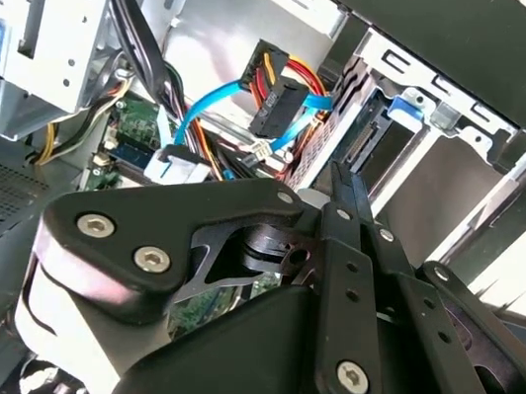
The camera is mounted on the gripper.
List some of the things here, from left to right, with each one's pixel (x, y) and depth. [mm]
- black cable bundle: [76, 139], 337 mm
- green circuit board: [99, 178], 362 mm
- green circuit board: [137, 118], 333 mm
- green circuit board: [188, 315], 449 mm
- black cable bundle: [227, 158], 295 mm
- black power connector: [279, 58], 178 mm
- black power connector: [287, 96], 144 mm

